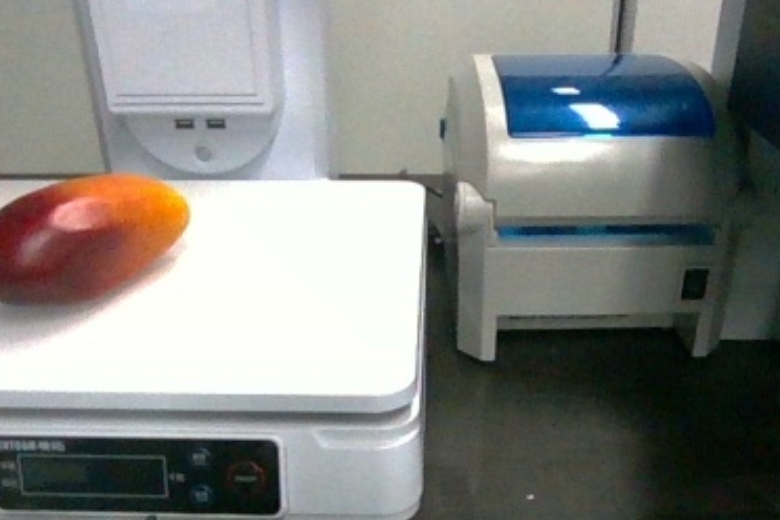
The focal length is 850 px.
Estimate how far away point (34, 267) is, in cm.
40.0
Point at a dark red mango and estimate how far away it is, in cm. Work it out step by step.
Location: (76, 240)
Edge pixels: (67, 180), (87, 300)
Size in the image = √((87 - 67)² + (300 - 180)²) = 122 px
Real size ≈ 6.1 cm
Depth = focal length · real size / size in the image = 850 · 6.1 / 122 = 42.5 cm
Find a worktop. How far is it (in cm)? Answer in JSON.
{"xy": [609, 466], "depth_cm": 46.4}
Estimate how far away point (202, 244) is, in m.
0.506
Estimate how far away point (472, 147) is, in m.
0.513
